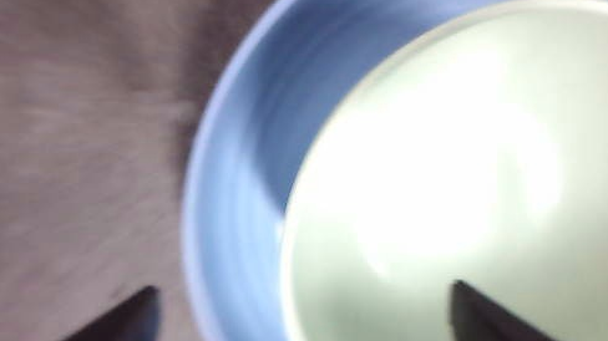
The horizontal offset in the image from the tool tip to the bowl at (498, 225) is 2.7 inches to the right.
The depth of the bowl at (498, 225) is 8.1 inches.
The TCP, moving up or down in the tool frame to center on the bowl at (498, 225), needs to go 0.9 inches down.
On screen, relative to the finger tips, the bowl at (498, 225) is higher.
